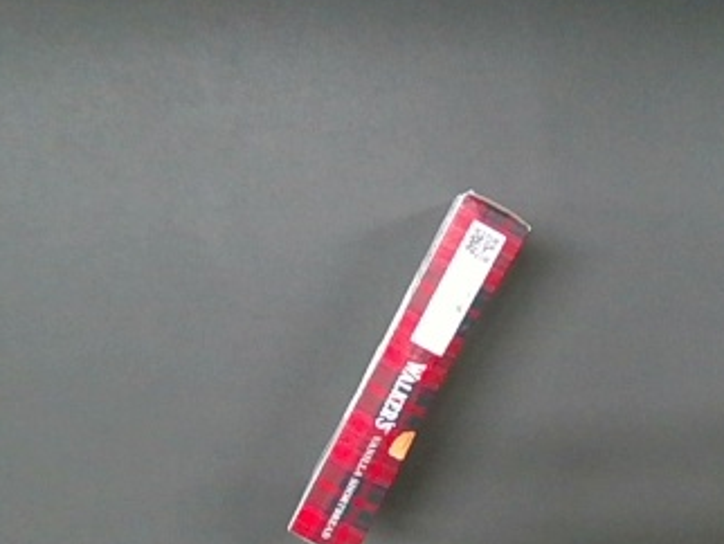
> the depth at the spot at <73, 354>?
roughly 57.3 centimeters
> Checking: how far is the spot at <232, 288> from my camera right now?
roughly 56.4 centimeters
> Checking: how far is the spot at <43, 178> from my camera right now?
roughly 57.0 centimeters
> Report the depth value at the spot at <284, 187>.
roughly 55.9 centimeters
> Determine whether the spot at <455, 464> is located at a distance greater than 87 centimeters from the camera. Reply YES or NO.
NO
> camera to the spot at <185, 439> distance pls
roughly 57.0 centimeters
> Using depth, how far is the spot at <185, 439> from the spot at <73, 354>?
roughly 8.9 centimeters
